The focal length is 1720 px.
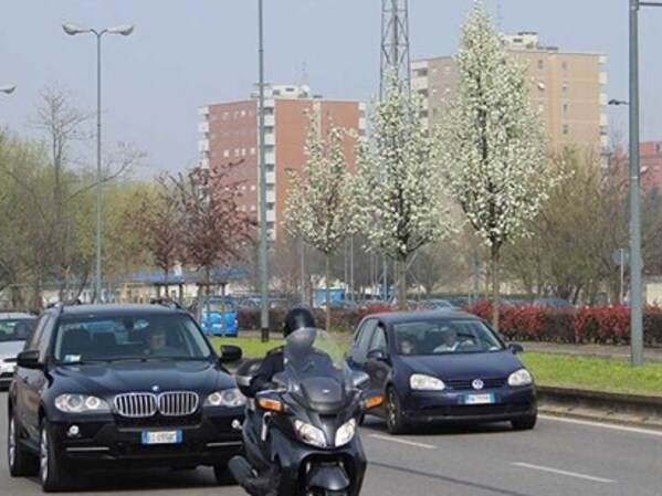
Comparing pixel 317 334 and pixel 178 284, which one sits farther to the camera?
pixel 178 284

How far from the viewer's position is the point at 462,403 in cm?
2104

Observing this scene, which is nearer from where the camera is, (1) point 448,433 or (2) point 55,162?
(1) point 448,433

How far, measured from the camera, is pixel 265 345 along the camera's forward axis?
43.2 m

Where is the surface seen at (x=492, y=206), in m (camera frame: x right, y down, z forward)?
(3.88, -1.01, 41.30)

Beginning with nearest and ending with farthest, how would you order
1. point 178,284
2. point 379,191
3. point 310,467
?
point 310,467, point 379,191, point 178,284

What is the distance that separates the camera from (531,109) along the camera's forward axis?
42503 millimetres

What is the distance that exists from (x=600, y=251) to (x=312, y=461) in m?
60.7

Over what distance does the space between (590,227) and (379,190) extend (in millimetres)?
20136

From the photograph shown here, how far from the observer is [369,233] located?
5271 centimetres

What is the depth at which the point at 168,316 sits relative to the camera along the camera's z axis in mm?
16731

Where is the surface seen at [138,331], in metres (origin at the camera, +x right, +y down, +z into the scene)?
(-1.85, 0.81, 16.51)

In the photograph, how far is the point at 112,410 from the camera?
15.1 m

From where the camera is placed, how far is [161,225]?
59.9 meters

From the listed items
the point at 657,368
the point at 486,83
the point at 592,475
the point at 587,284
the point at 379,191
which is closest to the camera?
the point at 592,475

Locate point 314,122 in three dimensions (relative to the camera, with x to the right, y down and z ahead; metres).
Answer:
(-0.56, -4.26, 58.00)

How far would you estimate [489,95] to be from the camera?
135 feet

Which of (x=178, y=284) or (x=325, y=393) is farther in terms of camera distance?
(x=178, y=284)

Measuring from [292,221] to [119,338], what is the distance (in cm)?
4334

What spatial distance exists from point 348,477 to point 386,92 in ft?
139

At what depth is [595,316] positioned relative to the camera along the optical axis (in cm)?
5004

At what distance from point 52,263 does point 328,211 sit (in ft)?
64.0

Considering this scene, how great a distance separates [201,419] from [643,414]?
8.81m
